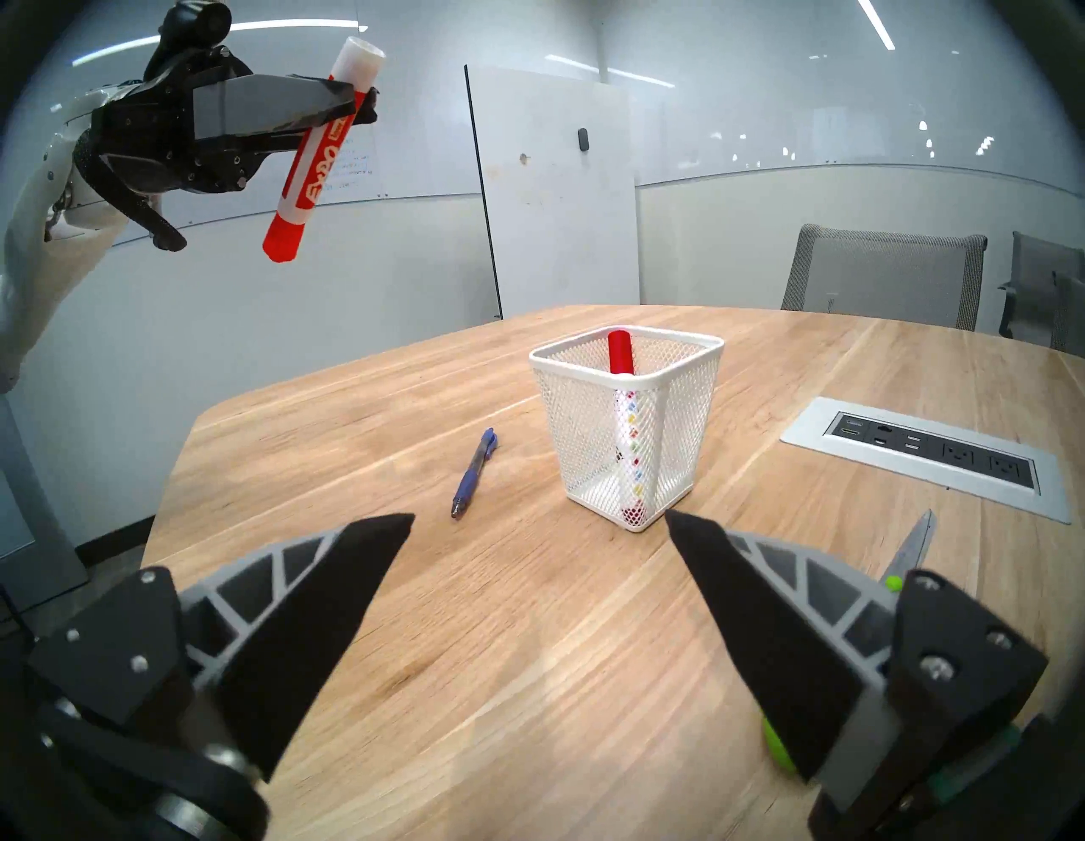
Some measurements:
Prompt: From the camera's point of view, is the pen holder or the red-capped marker seen at (620,353) farther away? Answer in a sentence.
Response: That would be the red-capped marker.

Prompt: what's the real distance the pen holder seen at (629,440) to the white marker seen at (320,153)
Tell me briefly.
Response: About 0.205 m apart.

Prompt: Does the pen holder measure less than 0.2 m from side to side?
Response: Yes.

Prompt: How much distance lies between the blue pen seen at (472,472) and the red-capped marker seen at (620,353), point to point? Answer in a sentence.
Response: I get 0.152 m.

Prompt: depth check: the white marker seen at (320,153) vs the blue pen, which is farther
Answer in a sentence.
Response: The blue pen is deeper.

